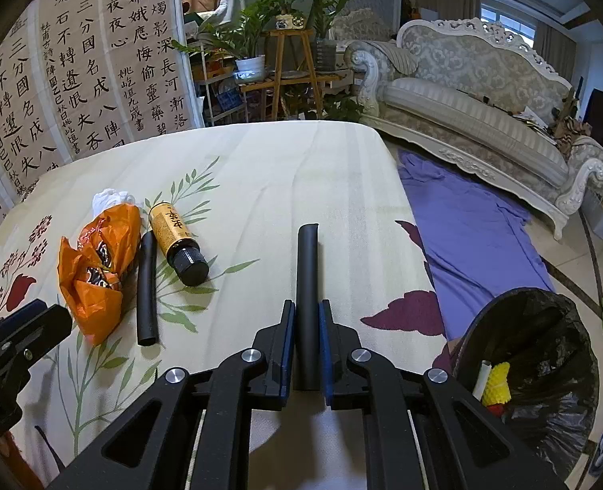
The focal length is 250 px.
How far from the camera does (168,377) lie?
2.46 inches

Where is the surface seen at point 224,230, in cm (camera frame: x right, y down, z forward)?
(-5.5, -1.0, 16.9)

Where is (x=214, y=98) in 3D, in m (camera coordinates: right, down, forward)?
(-0.513, -0.860, 1.202)

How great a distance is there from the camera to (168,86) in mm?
791

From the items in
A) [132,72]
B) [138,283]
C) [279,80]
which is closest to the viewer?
[138,283]

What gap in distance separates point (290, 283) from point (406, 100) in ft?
4.912

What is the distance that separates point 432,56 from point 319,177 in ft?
6.659

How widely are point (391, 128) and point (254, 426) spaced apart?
165.4 cm

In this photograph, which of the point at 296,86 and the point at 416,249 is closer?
the point at 416,249

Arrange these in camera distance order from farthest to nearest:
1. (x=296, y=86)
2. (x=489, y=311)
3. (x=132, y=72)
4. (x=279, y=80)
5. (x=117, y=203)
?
(x=296, y=86) → (x=279, y=80) → (x=132, y=72) → (x=489, y=311) → (x=117, y=203)

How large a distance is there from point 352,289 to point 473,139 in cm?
146.8

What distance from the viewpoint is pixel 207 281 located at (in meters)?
0.142

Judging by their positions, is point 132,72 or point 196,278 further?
point 132,72

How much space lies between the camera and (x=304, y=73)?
1.066 meters

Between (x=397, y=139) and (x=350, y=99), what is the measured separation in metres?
0.458

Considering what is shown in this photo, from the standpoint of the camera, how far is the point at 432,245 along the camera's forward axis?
36.48 inches

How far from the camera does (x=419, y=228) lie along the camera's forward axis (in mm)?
990

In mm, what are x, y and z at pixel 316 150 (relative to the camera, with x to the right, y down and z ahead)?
(15, -96, 237)

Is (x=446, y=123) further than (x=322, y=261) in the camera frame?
Yes

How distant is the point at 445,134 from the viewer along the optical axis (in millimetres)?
1169

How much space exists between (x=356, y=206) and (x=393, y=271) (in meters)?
0.062

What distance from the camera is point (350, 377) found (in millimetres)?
71

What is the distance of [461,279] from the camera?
0.835 metres
